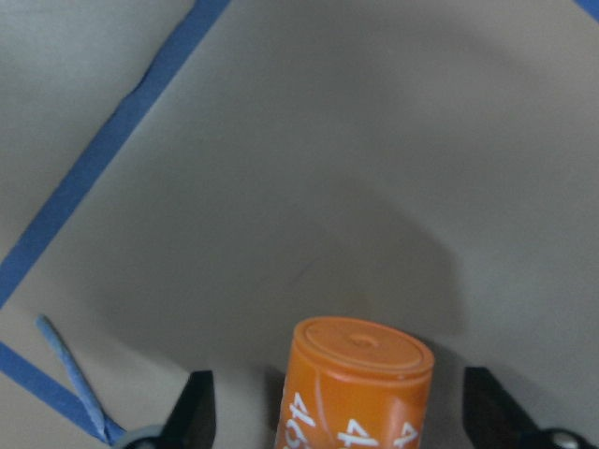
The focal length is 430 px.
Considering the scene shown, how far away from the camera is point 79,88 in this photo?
0.155 m

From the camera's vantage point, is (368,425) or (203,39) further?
(203,39)

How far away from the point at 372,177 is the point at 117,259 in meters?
0.100

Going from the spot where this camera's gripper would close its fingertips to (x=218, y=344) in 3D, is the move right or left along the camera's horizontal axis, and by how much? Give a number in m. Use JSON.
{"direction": "left", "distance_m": 0.044}

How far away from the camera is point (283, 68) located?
0.156 meters

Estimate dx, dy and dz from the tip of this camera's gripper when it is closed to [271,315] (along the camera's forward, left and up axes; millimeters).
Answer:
(5, 24, 23)

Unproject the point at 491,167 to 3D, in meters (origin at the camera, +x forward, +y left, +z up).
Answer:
(0.162, -0.071, 0.022)

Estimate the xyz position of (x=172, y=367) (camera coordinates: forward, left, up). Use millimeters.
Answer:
(167, 50, -54)

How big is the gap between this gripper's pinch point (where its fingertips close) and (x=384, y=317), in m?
0.030

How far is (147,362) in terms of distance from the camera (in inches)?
6.54

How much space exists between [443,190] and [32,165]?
151 mm

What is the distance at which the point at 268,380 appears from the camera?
0.168 m

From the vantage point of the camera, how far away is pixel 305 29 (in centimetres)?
15.5

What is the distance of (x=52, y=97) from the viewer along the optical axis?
15.5 cm

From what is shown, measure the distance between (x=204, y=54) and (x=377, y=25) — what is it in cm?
6.3

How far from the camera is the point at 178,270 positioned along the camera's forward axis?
0.534 feet

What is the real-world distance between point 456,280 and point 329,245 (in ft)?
0.165

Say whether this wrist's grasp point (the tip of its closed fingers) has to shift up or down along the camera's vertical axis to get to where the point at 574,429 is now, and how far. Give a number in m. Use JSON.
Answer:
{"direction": "down", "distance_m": 0.025}

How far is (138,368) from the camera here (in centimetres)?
16.6

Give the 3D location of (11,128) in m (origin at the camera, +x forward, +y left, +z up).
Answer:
(0.155, 0.104, 0.035)

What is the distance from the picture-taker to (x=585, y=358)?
17.1 cm

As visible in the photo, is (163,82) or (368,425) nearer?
(368,425)

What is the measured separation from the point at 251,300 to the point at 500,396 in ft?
0.291

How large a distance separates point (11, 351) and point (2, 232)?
0.149ft
